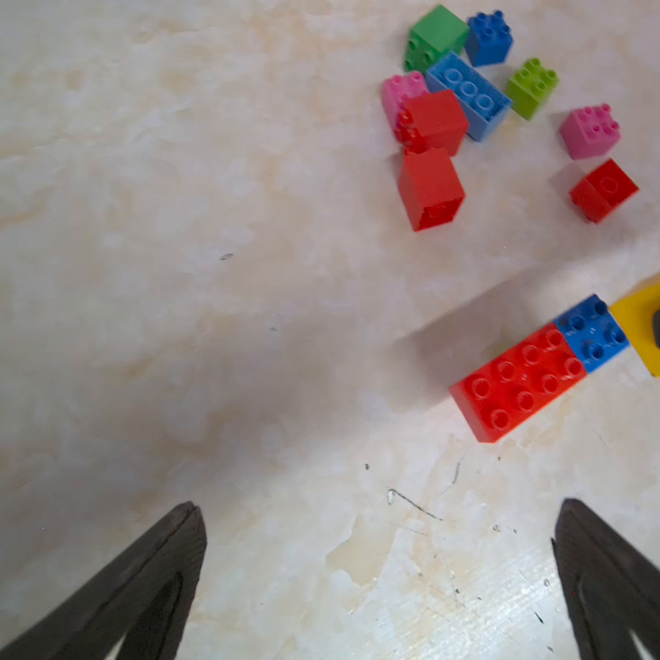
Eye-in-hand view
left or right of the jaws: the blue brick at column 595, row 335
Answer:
Right
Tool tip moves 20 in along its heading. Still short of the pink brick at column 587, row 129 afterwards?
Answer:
No
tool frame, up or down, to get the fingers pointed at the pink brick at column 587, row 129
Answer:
Up
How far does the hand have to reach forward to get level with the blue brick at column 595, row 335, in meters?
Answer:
Roughly 0.111 m
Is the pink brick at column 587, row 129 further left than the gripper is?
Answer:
No
